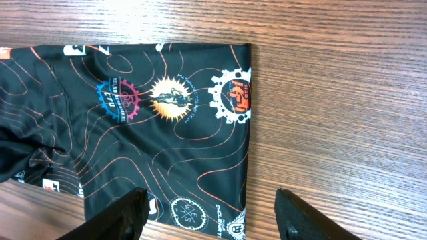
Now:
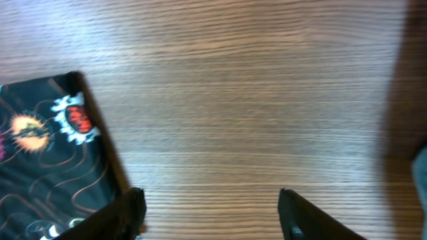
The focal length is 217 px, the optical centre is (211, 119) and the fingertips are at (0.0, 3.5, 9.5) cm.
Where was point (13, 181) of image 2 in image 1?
[136, 144]
